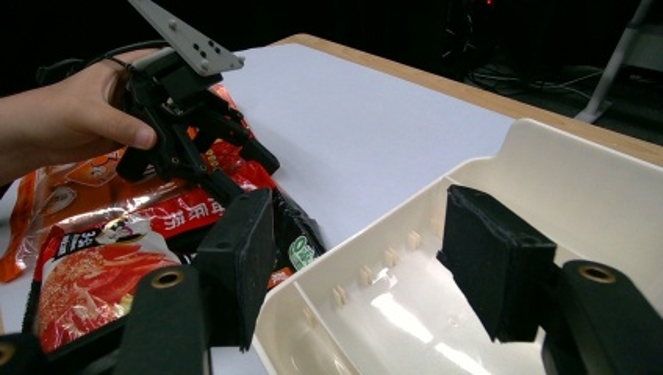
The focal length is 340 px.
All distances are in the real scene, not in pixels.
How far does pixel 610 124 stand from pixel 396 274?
65.97 inches

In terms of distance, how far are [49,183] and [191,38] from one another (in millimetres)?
241

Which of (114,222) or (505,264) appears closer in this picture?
(505,264)

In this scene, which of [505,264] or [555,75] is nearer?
[505,264]

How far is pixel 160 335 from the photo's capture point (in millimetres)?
51

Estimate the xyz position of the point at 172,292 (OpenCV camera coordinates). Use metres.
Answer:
(-0.028, 0.019, 0.060)

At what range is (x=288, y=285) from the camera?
203mm

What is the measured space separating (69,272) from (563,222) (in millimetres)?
358

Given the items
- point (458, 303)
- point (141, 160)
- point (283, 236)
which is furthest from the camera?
point (141, 160)

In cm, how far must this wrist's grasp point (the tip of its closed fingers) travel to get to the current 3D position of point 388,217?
13.1

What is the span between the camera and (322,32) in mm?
1586

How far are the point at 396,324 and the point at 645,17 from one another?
62.45 inches

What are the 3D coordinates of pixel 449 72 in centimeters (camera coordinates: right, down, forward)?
(60.9, -59.0, 174.2)

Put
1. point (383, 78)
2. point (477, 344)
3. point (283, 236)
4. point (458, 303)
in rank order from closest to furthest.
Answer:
point (477, 344), point (458, 303), point (283, 236), point (383, 78)

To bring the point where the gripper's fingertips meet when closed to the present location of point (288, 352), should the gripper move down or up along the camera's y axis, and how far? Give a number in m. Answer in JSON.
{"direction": "down", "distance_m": 0.098}

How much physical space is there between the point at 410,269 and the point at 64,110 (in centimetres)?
28.3

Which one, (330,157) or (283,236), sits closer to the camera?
(283,236)

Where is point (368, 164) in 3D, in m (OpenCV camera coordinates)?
(0.039, -0.024, 0.361)

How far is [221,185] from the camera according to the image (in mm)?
264

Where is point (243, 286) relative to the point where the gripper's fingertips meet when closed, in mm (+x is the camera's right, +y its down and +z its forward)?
(-27, 14, -43)

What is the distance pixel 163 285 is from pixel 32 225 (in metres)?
0.36

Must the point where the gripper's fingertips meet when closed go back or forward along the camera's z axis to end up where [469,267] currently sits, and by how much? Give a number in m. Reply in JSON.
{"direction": "back", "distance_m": 0.029}

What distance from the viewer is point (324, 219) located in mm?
311

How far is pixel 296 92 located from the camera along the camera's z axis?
49.4cm

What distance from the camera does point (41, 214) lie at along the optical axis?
0.32 metres

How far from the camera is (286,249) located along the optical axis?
26.2 centimetres

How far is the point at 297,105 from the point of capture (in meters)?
0.47
